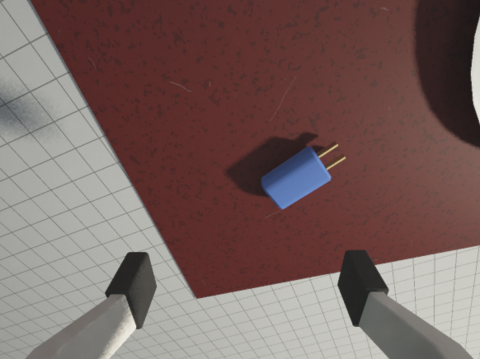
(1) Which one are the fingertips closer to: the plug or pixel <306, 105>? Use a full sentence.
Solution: Checking the plug against pixel <306, 105>, the one nearer my gripper is the plug.
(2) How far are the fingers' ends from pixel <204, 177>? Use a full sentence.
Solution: Pixel <204, 177> lies roughly 114mm from the fingertips.
